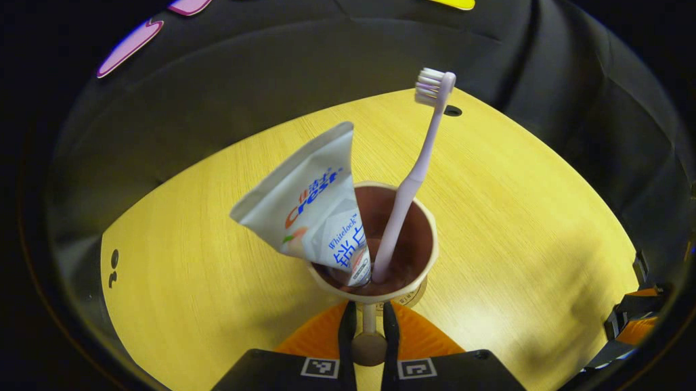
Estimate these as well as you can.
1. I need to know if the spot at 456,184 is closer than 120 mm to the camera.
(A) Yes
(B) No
B
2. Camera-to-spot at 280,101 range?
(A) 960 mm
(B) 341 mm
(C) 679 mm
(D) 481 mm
B
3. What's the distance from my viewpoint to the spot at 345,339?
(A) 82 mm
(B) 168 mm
A
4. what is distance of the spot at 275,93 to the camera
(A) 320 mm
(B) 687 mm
A
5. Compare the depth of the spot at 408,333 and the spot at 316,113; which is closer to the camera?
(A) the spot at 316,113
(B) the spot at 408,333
B
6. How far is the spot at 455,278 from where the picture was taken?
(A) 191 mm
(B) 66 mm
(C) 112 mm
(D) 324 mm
A
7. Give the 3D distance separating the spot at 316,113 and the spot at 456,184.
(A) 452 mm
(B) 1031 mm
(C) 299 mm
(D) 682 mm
C
